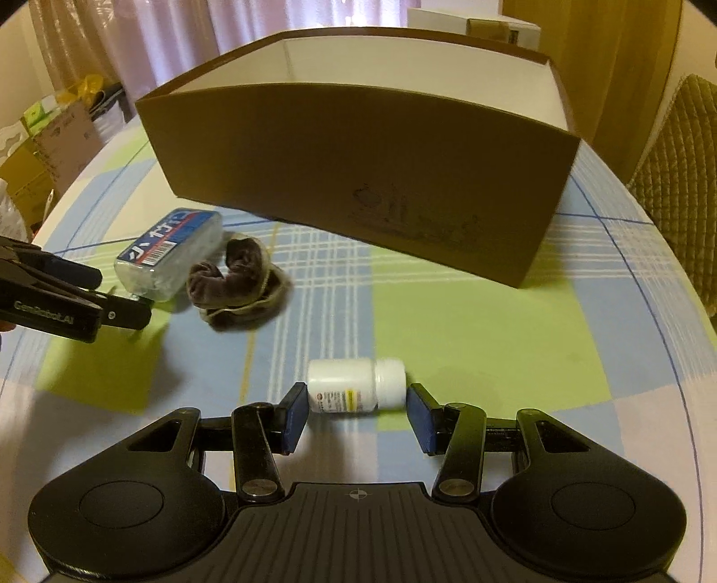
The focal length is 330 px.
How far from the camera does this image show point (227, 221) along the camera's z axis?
0.271 metres

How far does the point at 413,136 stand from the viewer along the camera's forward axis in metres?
0.157

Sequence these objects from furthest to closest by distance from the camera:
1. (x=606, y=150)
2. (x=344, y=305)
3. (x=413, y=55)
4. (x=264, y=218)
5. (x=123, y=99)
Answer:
(x=123, y=99), (x=606, y=150), (x=413, y=55), (x=264, y=218), (x=344, y=305)

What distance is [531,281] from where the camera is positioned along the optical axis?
21.2 cm

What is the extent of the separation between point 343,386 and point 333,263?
0.118 meters

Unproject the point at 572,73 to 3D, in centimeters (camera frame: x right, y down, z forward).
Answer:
(47.0, -51.5, 47.1)

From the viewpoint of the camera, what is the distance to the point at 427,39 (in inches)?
11.02

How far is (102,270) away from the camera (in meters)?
0.255

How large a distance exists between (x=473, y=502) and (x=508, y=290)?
0.595 feet

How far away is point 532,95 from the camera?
0.277 m

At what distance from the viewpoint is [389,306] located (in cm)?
20.8

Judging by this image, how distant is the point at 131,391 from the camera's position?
183 mm

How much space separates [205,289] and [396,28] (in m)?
0.356

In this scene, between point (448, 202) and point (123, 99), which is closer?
point (448, 202)

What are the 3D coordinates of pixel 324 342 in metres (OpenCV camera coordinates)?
(-0.019, 0.019, 0.197)

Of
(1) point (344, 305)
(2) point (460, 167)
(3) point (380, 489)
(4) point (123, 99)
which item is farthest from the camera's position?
(4) point (123, 99)

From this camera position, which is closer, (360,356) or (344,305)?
(360,356)

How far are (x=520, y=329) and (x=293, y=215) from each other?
18.5 centimetres

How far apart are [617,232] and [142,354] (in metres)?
0.415

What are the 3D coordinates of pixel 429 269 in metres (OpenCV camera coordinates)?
(0.050, -0.027, 0.223)

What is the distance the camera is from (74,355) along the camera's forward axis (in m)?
0.201

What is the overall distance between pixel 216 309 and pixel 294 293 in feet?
0.175

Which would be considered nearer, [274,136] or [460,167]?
[460,167]
